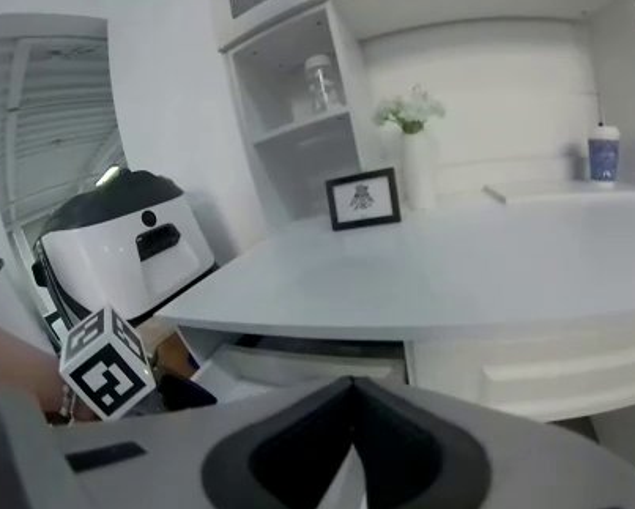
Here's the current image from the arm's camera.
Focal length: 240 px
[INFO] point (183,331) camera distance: 0.39 m
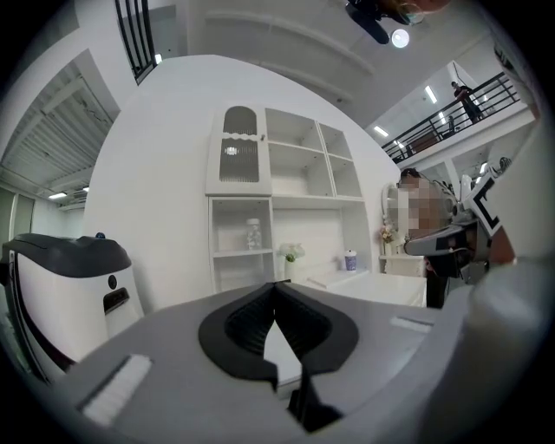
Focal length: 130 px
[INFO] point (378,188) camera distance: 1.35 m
